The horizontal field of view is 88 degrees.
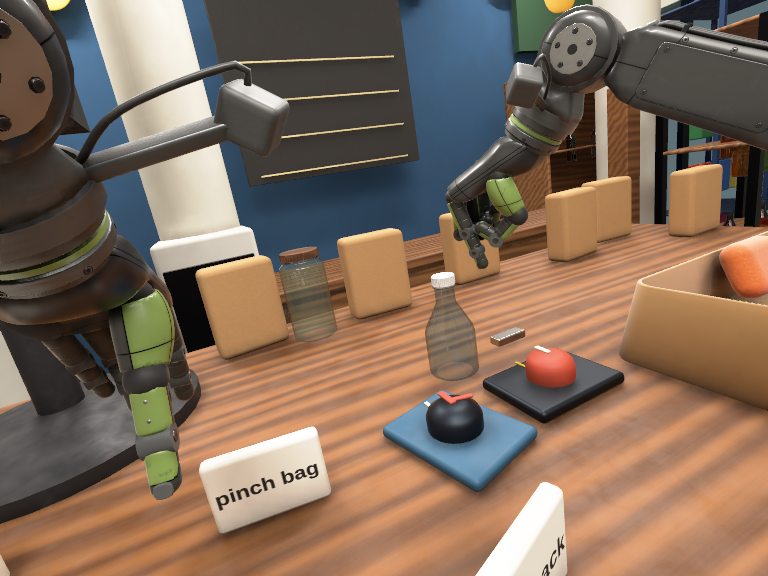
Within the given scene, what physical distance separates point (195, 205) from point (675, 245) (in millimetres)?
1817

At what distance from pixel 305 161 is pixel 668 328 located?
243.1 cm

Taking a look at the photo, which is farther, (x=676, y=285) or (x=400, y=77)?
(x=400, y=77)

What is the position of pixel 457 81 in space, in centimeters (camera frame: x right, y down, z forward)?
(63.8, -179.4, 345.2)

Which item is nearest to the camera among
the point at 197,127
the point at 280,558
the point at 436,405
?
the point at 197,127

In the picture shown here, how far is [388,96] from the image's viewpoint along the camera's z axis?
110.32 inches

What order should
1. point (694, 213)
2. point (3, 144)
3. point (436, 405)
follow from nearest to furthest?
1. point (3, 144)
2. point (436, 405)
3. point (694, 213)

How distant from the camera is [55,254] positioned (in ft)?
0.518

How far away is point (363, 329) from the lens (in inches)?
39.43

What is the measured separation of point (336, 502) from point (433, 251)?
5.273 ft

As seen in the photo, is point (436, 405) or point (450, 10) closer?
point (436, 405)

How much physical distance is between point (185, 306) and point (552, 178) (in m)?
3.005

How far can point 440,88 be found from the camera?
133.69 inches

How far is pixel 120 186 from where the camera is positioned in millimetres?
2567

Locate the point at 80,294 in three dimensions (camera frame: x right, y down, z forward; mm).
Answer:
(-138, 3, 181)

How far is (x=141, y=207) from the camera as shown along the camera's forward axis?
2635mm

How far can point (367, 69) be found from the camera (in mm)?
2708

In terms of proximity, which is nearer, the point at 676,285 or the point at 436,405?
the point at 436,405

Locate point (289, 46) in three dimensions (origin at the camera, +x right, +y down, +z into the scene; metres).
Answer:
(-0.590, -1.507, 2.479)

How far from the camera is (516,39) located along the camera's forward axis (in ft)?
11.666

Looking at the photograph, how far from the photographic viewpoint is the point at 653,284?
660 millimetres

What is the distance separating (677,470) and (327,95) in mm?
2719

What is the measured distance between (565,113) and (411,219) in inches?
124.39
